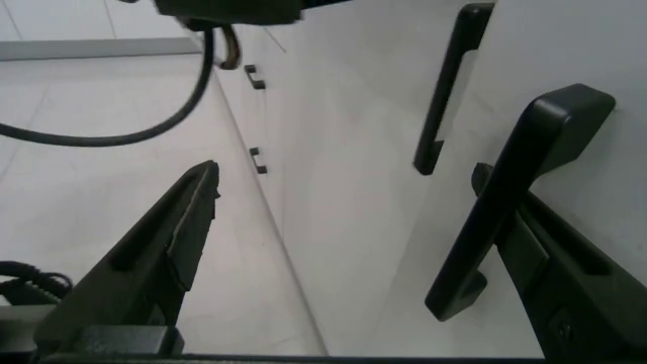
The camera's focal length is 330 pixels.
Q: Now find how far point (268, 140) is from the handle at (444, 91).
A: 56.6 centimeters.
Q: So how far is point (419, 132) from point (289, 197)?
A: 40.9 centimeters.
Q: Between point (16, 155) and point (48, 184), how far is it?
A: 22.6 centimeters.
